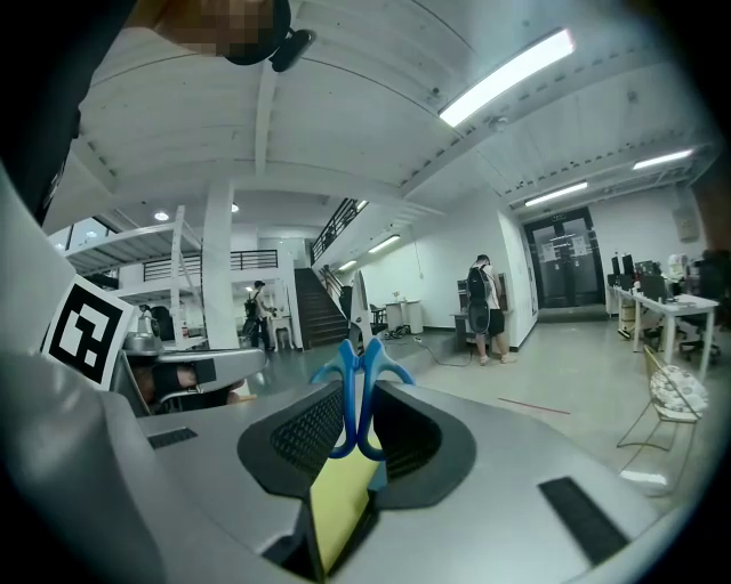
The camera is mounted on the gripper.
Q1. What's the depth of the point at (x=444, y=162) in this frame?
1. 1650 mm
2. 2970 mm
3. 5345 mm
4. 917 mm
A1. 1

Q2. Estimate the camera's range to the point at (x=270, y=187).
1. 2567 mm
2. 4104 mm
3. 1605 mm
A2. 3

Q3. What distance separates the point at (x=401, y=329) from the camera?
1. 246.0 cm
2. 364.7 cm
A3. 2

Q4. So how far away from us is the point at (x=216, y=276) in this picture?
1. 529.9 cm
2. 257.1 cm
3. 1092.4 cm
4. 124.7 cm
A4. 4

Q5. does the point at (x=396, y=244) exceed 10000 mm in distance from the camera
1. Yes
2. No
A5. 2

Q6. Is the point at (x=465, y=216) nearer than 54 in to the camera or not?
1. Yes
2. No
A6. 2

